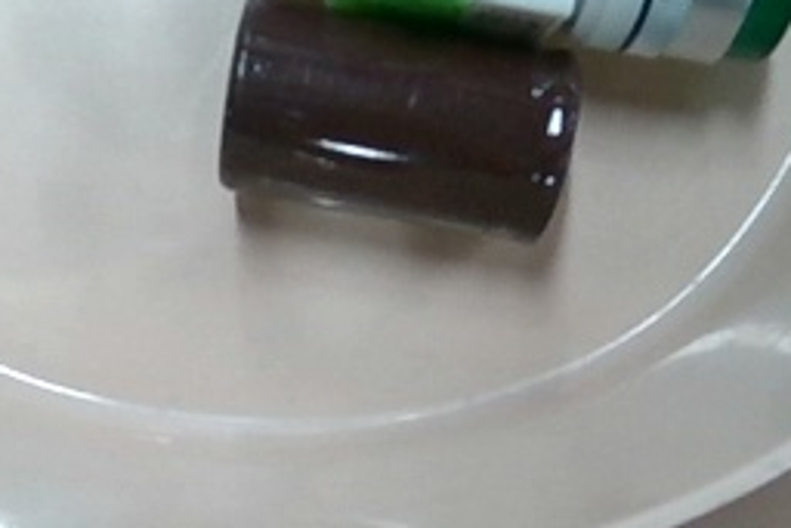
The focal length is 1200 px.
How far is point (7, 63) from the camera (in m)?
0.179
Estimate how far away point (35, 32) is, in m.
0.179
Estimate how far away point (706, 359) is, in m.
0.173
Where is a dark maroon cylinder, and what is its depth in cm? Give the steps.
Location: (356, 112)
Opposite edges: (230, 90), (568, 148)
Span in pixels = √((568 − 230)² + (148 − 90)²) = 343 px
Actual span ≈ 4.9 cm
Depth = focal length × actual span ÷ span in pixels = 1200 × 4.9 ÷ 343 = 17.1 cm
